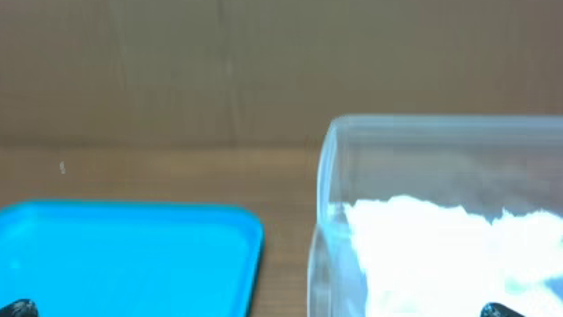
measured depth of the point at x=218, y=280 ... 38.8 centimeters
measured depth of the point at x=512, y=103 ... 58.2 centimeters
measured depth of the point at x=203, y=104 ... 64.1 centimeters
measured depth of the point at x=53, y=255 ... 42.9 centimeters
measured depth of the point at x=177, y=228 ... 46.4 centimeters
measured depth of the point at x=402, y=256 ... 38.2 centimeters
